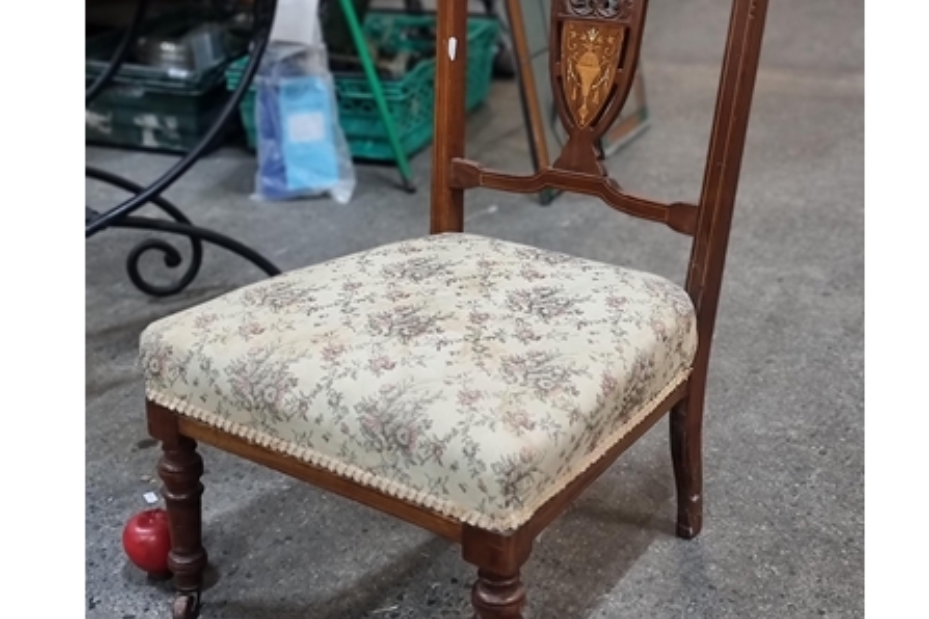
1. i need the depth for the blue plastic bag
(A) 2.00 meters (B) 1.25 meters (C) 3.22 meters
(C) 3.22 meters
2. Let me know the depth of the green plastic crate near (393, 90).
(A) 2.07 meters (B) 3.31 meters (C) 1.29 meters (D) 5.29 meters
(B) 3.31 meters
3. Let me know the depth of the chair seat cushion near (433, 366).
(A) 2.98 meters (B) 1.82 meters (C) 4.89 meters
(B) 1.82 meters
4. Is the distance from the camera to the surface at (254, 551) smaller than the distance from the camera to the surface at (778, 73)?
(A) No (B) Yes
(B) Yes
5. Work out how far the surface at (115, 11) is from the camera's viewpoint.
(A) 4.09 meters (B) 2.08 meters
(A) 4.09 meters
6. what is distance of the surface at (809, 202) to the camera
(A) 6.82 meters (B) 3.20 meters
(B) 3.20 meters
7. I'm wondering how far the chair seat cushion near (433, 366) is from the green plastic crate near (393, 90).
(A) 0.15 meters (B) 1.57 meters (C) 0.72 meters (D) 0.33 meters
(B) 1.57 meters
